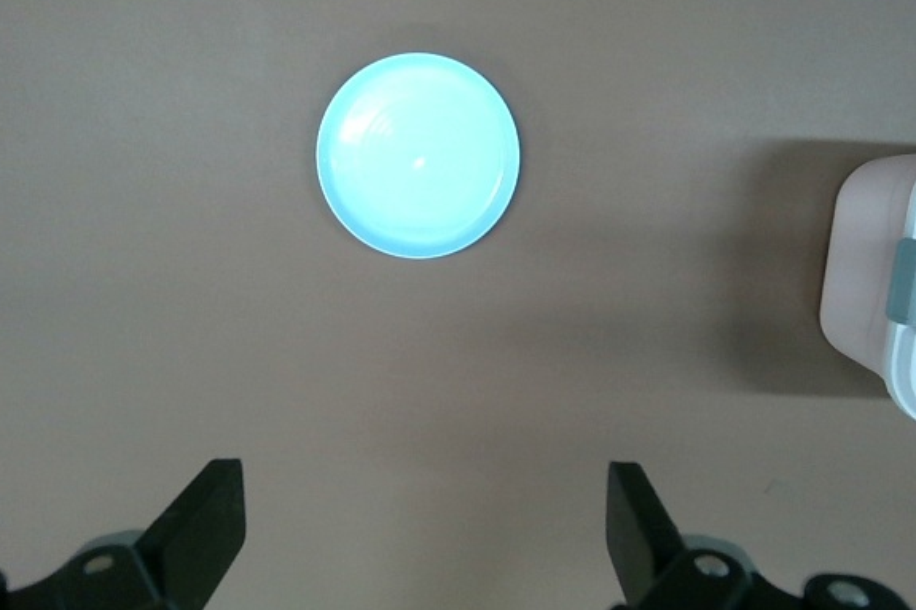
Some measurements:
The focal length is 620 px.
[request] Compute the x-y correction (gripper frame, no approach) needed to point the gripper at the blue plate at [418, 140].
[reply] 1.3 inches to the left, then 5.5 inches up
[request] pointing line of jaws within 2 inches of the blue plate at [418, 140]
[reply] No
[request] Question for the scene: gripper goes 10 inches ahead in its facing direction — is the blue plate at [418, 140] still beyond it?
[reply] Yes
